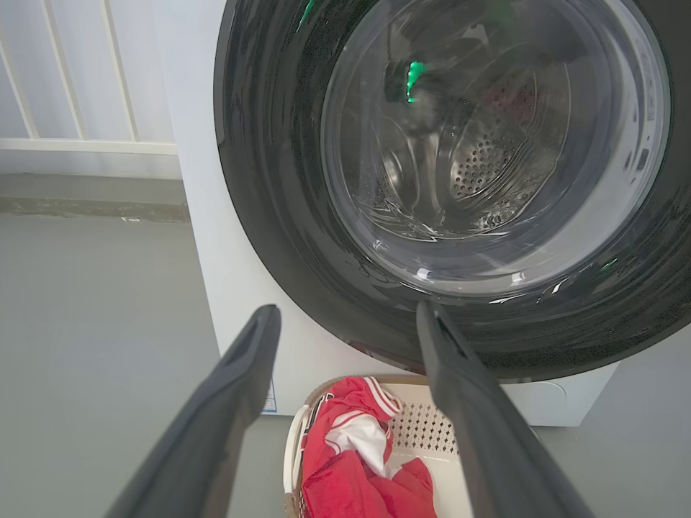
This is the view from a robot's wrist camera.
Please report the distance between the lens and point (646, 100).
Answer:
Roughly 0.289m
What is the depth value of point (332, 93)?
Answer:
Roughly 0.330m
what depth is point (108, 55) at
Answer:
Roughly 0.999m
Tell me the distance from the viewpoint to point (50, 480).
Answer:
Roughly 0.497m
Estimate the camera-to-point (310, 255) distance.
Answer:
Roughly 0.389m
